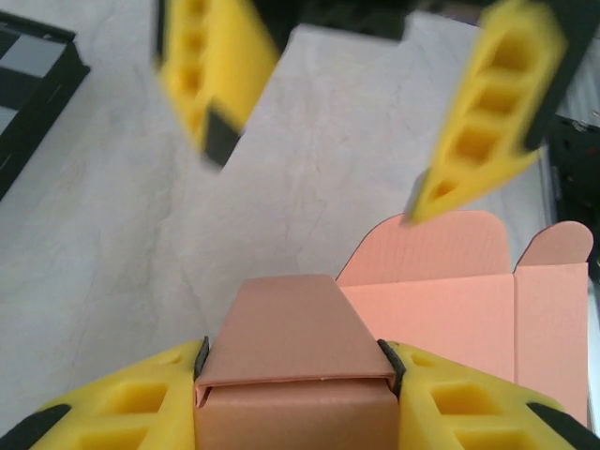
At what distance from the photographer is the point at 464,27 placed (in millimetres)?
505

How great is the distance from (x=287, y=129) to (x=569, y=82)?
307mm

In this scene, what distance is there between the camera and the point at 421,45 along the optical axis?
0.47 meters

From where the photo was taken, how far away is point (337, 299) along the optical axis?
12.5 centimetres

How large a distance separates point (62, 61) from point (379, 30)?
0.31m

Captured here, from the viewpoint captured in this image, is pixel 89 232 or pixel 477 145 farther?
pixel 89 232

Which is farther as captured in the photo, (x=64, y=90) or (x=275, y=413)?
(x=64, y=90)

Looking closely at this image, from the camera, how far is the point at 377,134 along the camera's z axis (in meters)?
0.40

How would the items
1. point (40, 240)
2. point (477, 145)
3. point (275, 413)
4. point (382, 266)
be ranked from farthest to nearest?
point (40, 240) → point (382, 266) → point (477, 145) → point (275, 413)

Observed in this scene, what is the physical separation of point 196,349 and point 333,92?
0.38m

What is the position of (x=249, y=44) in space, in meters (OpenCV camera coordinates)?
(-0.017, -0.068, 0.138)

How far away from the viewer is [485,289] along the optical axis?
184mm

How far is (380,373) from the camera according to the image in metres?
0.07

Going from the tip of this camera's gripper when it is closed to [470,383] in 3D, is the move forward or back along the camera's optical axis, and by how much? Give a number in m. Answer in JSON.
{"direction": "back", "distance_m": 0.025}

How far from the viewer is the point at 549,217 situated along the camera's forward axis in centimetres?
38.2

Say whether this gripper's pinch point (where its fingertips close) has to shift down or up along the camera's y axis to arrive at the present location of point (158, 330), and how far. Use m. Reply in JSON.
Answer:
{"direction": "down", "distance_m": 0.044}

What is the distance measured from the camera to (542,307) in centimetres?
19.1

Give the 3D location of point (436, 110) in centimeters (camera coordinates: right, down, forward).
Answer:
(16.5, -13.5, 42.7)

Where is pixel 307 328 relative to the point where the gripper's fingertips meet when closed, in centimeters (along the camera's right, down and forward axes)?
(0.3, -0.8, 0.4)

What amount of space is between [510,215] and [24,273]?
44.5 centimetres

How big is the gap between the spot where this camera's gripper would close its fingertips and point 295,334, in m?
0.008

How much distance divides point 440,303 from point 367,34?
0.13 meters

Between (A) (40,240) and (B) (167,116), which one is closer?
(A) (40,240)

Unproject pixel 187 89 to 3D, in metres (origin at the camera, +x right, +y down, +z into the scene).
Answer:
(-0.038, -0.049, 0.132)

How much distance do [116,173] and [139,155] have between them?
0.03 m

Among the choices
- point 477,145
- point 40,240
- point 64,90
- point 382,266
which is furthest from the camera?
point 64,90

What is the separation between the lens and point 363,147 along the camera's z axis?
1.266 ft
